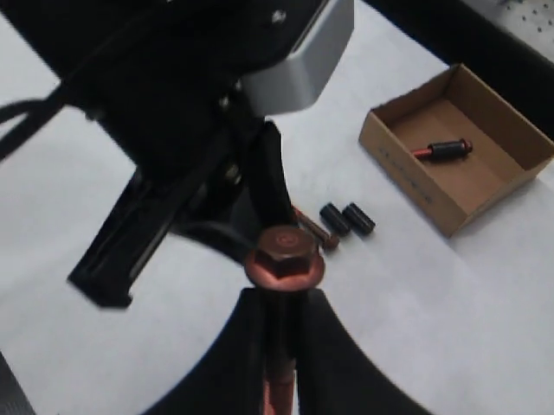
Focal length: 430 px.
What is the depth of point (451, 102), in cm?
53.6
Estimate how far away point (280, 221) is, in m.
0.181
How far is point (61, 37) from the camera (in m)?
0.140
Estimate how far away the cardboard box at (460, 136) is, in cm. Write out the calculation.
Physical size ≈ 15.6 cm
Opposite edges: (402, 190), (502, 98)
Size in the image = √((502 - 402)² + (190 - 98)²) = 136 px
Distance from the camera = focal length × physical size / size in the image = 430 × 15.6 / 136 = 49.3 cm
